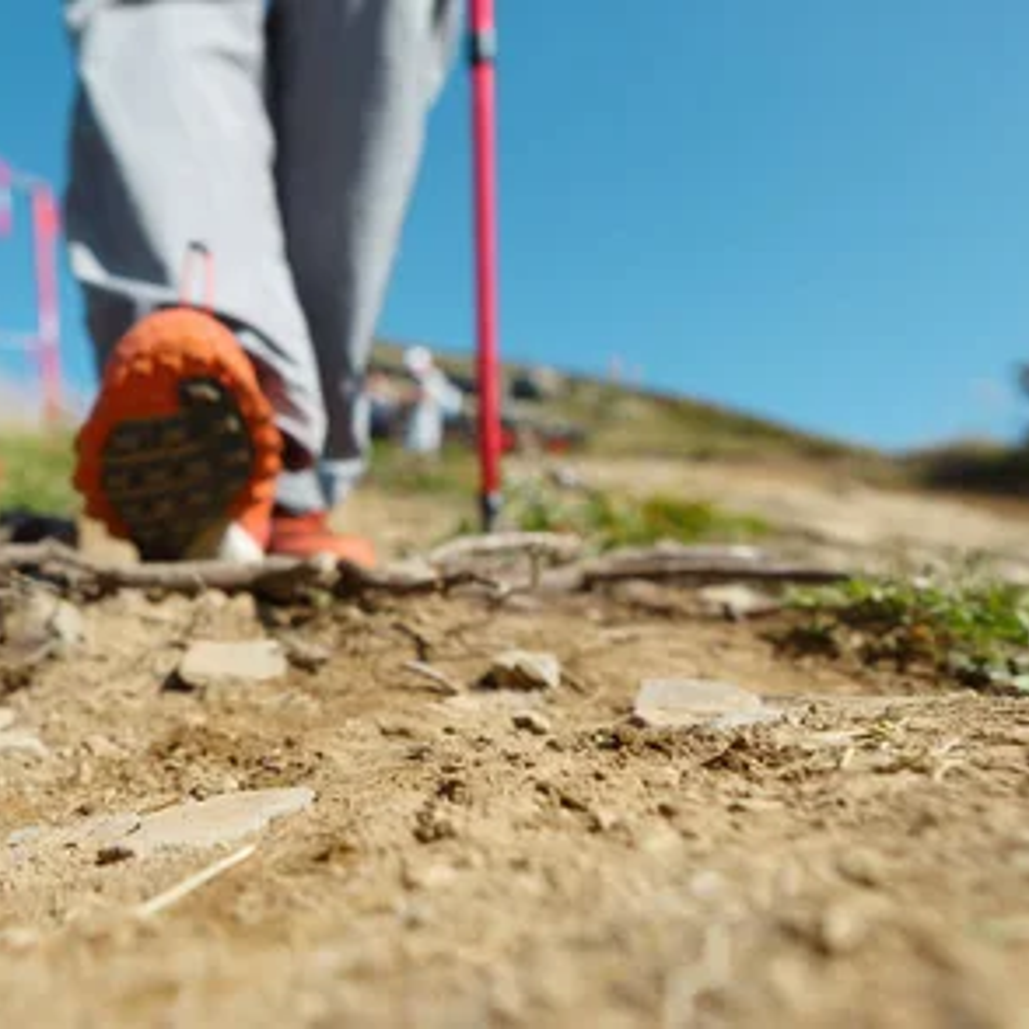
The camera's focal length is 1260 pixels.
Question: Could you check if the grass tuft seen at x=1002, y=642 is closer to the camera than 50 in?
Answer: Yes.

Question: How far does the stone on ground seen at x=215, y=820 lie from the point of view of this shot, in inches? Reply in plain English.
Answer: I'd estimate 14.2 in.

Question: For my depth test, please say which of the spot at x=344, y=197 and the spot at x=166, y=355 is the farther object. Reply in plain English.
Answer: The spot at x=344, y=197, I'd say.

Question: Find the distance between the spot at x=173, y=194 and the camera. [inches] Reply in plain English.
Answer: Roughly 24.9 in from the viewpoint.

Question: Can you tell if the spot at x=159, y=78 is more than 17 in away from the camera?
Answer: Yes.

